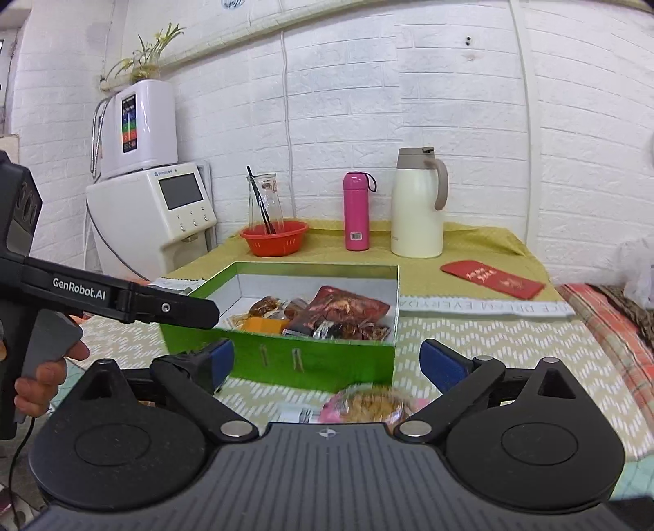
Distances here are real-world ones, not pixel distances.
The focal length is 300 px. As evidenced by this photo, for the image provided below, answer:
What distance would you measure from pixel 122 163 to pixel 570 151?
1.289m

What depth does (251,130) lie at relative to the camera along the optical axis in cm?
82.6

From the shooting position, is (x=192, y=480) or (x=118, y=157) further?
(x=118, y=157)

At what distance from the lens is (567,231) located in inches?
25.45

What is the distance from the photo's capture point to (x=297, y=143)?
803 millimetres

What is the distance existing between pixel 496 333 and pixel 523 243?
476 mm

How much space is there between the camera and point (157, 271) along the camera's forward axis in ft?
2.651

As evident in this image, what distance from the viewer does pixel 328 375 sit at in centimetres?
28.4

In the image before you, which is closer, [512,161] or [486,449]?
[486,449]

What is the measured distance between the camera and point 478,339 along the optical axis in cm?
35.7

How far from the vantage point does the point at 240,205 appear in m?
0.918

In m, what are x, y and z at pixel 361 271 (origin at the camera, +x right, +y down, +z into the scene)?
(0.049, 0.009, 0.457)

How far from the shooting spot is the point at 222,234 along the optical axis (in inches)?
38.26

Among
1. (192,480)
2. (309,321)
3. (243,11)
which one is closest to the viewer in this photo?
(192,480)

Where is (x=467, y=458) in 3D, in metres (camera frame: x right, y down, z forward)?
(0.024, 0.033, 0.041)

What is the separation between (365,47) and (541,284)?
0.713 m

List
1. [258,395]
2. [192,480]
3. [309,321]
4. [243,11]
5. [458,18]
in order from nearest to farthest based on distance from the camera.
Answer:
[192,480]
[258,395]
[309,321]
[458,18]
[243,11]

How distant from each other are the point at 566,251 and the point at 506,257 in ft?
0.778

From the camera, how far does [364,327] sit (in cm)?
35.5

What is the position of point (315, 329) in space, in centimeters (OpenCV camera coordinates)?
(-1.5, 7.3, 34.7)

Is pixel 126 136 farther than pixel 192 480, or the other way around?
pixel 126 136

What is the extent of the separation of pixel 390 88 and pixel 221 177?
57.5 centimetres

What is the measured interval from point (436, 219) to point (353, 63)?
47.2 centimetres
